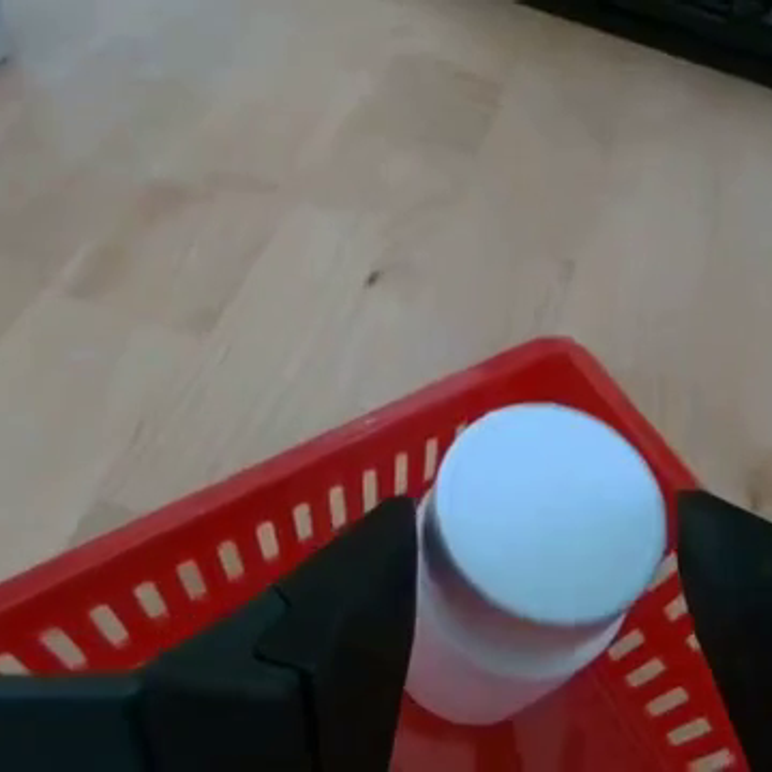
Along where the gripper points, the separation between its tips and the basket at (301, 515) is 1.4 cm.
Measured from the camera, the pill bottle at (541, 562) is 9.6 cm away.
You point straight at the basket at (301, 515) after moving 4.2 cm to the left and 0.8 cm down.
